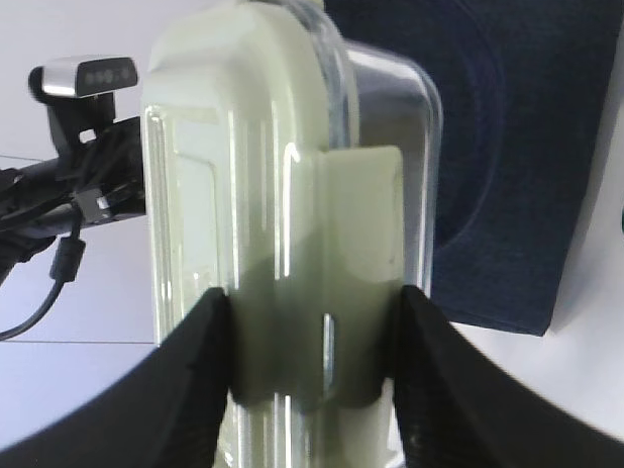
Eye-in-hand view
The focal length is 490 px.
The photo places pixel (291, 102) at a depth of 9 cm.
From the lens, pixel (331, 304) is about 9 cm away.
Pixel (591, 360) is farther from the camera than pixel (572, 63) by 4 cm.
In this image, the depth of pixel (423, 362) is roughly 9 cm.
